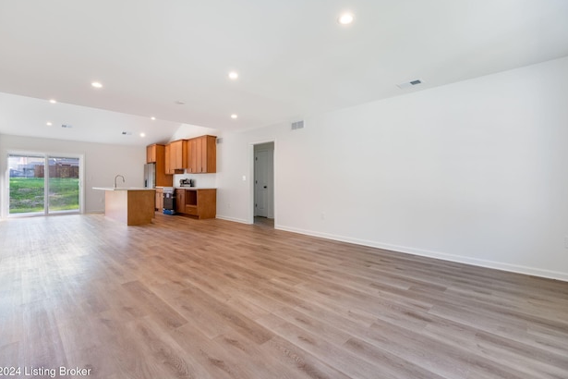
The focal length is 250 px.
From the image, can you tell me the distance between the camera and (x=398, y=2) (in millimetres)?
1936

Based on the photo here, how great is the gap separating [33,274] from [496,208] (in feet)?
18.4

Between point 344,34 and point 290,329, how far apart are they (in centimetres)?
257

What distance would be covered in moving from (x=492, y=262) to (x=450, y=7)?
9.76 feet

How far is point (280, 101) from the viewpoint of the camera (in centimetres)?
419

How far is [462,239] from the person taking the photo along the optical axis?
3.42 meters

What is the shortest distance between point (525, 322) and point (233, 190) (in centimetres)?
619

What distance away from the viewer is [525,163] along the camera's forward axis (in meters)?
3.02

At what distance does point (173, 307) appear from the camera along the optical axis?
2126mm

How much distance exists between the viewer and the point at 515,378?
54.9 inches

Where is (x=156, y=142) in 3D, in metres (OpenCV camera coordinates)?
(-4.98, -1.82, 9.76)

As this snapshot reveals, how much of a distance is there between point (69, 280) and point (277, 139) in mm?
4366

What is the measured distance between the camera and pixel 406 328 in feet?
6.10

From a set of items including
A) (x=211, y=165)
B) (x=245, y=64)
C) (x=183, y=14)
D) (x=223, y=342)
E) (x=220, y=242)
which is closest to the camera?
(x=223, y=342)

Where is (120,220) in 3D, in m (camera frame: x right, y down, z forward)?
(-4.29, 0.81, 6.53)

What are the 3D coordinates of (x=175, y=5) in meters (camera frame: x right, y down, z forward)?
(-0.85, -1.43, 1.96)

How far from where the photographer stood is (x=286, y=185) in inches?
223

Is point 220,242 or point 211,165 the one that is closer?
point 220,242

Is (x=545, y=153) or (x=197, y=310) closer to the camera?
(x=197, y=310)

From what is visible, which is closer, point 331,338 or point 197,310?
point 331,338

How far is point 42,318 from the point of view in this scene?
75.3 inches

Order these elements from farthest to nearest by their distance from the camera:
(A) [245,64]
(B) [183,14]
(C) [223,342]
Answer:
(A) [245,64]
(B) [183,14]
(C) [223,342]

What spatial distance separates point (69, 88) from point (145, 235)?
2.77 m
